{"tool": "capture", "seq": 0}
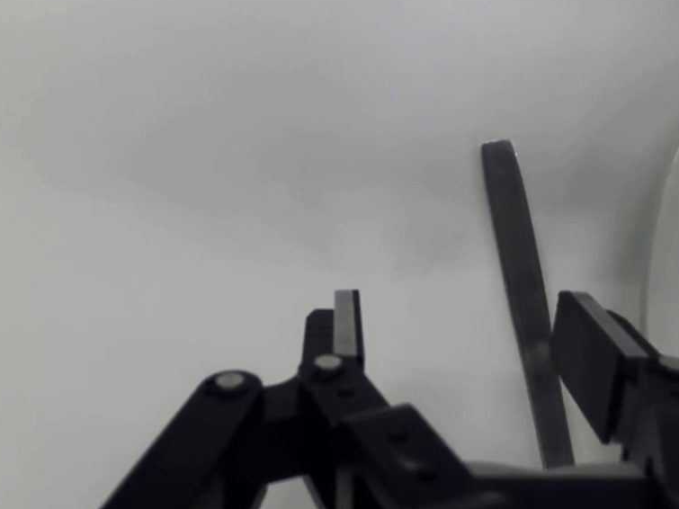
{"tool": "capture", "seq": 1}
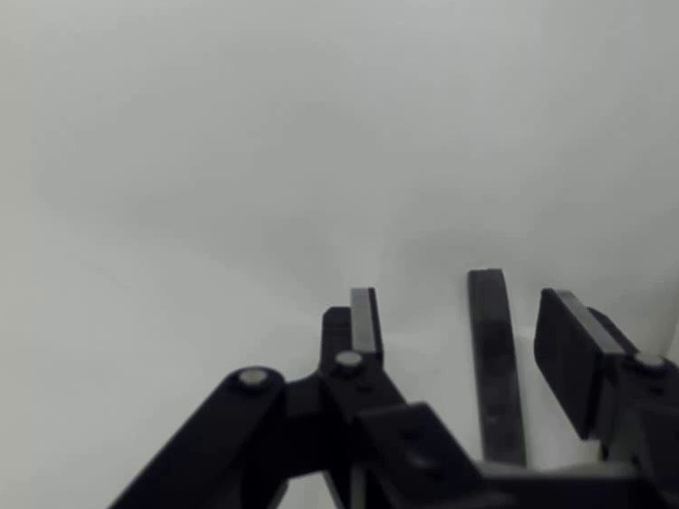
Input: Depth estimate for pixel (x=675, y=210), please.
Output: The distance from the camera to pixel (x=675, y=210) is 18.4 centimeters.
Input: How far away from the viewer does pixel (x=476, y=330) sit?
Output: Seen from the camera, pixel (x=476, y=330) lies at a depth of 17.7 centimeters.
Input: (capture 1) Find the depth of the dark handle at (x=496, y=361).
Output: The dark handle at (x=496, y=361) lies at roughly 17.6 centimeters from the camera.
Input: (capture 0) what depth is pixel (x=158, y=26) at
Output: The image puts pixel (x=158, y=26) at a depth of 20.3 centimeters.
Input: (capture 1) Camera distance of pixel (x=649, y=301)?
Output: The z-distance from the camera to pixel (x=649, y=301) is 18.0 centimeters.
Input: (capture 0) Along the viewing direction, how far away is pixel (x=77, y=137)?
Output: Pixel (x=77, y=137) appears at a camera distance of 20.0 centimeters.
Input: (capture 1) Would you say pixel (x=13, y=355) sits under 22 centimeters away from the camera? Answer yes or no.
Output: yes
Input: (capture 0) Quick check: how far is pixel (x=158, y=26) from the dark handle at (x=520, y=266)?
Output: Pixel (x=158, y=26) and the dark handle at (x=520, y=266) sit about 14.1 centimeters from each other.
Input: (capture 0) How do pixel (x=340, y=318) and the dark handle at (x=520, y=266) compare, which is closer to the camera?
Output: Comparing pixel (x=340, y=318) and the dark handle at (x=520, y=266), the smaller distance from the camera belongs to pixel (x=340, y=318).
